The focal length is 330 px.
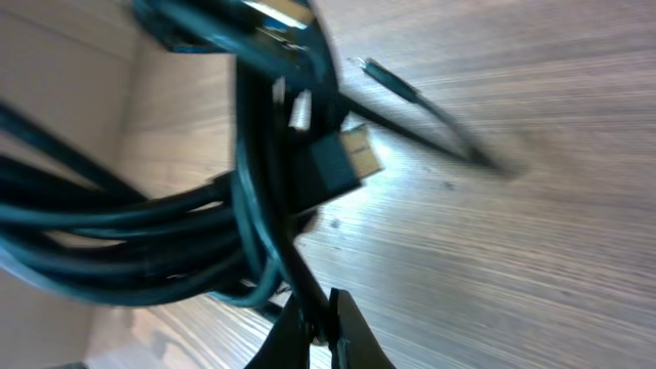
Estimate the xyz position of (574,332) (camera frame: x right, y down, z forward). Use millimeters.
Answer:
(163, 97, 215)

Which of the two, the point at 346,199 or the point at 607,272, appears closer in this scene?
the point at 607,272

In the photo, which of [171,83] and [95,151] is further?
[95,151]

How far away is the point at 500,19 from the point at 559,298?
0.215 metres

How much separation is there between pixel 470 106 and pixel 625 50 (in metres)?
0.098

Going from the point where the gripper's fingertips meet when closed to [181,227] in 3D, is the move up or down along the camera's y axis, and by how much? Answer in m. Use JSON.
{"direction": "up", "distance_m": 0.022}

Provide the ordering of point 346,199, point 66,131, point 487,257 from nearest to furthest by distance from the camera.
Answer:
point 487,257, point 346,199, point 66,131

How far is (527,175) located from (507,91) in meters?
0.068

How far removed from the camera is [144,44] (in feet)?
2.368

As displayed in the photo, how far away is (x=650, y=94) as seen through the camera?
206 millimetres

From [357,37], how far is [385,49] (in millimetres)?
43

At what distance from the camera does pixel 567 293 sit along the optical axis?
220mm

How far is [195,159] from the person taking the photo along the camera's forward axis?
0.530 metres

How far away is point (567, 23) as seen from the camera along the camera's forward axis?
23.8 centimetres

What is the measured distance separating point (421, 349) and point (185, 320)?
373mm

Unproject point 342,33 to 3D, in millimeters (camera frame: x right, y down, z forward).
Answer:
(20, -168, 369)

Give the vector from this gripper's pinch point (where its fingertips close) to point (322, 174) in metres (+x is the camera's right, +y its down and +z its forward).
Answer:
(0.000, -0.037, 0.002)

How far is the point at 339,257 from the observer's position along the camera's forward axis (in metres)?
0.337

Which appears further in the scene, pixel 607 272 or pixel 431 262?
pixel 431 262

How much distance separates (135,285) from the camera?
0.095 metres

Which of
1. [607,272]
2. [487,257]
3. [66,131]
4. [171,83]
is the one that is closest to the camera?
[607,272]

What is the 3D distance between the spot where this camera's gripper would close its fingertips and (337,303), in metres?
0.016

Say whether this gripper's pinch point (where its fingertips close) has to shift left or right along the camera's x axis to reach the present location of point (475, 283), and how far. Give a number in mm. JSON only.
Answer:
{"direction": "right", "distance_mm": 116}

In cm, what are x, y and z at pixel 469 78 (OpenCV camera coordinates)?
(12.2, -8.8, 27.7)

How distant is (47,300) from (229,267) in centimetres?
81.7

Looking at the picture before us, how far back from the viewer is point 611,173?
21.3 cm

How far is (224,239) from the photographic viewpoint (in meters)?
0.099
